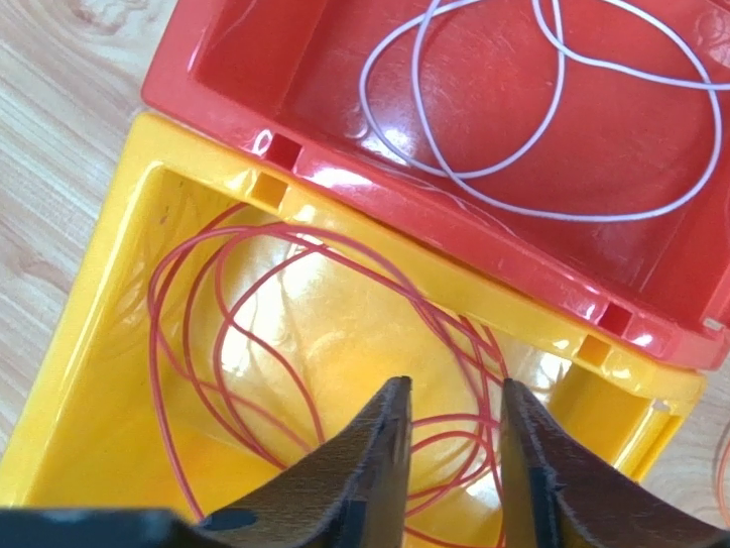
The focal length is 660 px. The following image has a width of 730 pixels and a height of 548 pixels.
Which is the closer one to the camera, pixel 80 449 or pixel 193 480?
pixel 80 449

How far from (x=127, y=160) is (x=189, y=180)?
18 millimetres

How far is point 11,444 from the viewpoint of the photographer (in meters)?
0.182

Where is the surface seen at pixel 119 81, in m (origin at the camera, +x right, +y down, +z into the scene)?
(-0.082, -0.065, 0.241)

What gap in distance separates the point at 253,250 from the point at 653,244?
0.143 metres

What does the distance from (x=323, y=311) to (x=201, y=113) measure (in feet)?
0.330

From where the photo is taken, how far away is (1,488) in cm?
18.3

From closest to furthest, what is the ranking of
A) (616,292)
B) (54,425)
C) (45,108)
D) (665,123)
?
(616,292)
(54,425)
(665,123)
(45,108)

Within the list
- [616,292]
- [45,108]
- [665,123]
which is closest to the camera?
[616,292]

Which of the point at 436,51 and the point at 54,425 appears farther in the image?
the point at 436,51

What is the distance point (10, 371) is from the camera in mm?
262

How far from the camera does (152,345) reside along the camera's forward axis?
213 millimetres

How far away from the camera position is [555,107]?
222 millimetres

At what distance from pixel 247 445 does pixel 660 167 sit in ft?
0.602

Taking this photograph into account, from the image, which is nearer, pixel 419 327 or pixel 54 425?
pixel 54 425

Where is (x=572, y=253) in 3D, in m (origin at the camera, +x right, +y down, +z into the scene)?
(0.075, -0.007, 0.228)

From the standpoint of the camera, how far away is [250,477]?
253mm

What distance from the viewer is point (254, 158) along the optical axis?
6.28 inches

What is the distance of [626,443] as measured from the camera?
0.179 metres

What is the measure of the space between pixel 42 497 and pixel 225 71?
125 millimetres

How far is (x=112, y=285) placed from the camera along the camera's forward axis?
0.559 ft

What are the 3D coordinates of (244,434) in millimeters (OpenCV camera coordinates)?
(-45, 61, 254)

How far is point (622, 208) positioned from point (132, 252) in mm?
158
